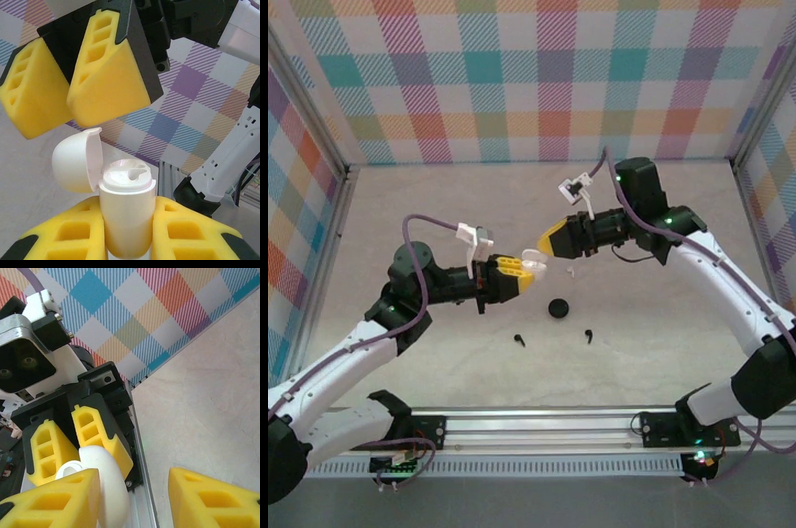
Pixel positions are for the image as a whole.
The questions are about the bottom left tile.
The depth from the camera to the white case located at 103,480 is 4 in.
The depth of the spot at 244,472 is 14 in.
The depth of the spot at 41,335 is 5 in.
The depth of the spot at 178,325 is 27 in.
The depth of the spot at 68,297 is 24 in.
